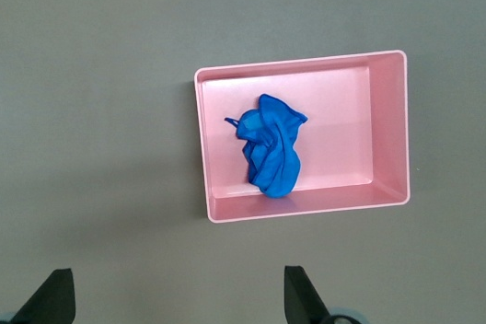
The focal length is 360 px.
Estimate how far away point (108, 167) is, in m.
0.654
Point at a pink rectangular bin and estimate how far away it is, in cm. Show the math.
Location: (351, 146)
Edge pixels: (201, 146), (407, 127)
Size in pixels = √((407 − 201)² + (146 − 127)²) = 207 px
Real size ≈ 33.5 cm
Distance from the camera = focal length × real size ÷ size in pixels = 360 × 33.5 ÷ 207 = 58.3 cm
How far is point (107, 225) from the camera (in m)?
0.668
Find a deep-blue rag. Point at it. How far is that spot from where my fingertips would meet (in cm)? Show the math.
Where the fingertips would meet: at (179, 273), depth ≈ 16.4 cm
Deep-blue rag: at (269, 128), depth ≈ 61.8 cm
Ahead = object depth − fingertip depth = 61.8 − 16.4 = 45.4 cm
Right of the fingertips ≈ 12.5 cm
Down from the fingertips ≈ -8.7 cm
Distance = √(ahead² + right² + down²) = √(45.4² + 12.5² + (-8.7)²) = 47.9 cm
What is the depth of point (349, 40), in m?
0.620
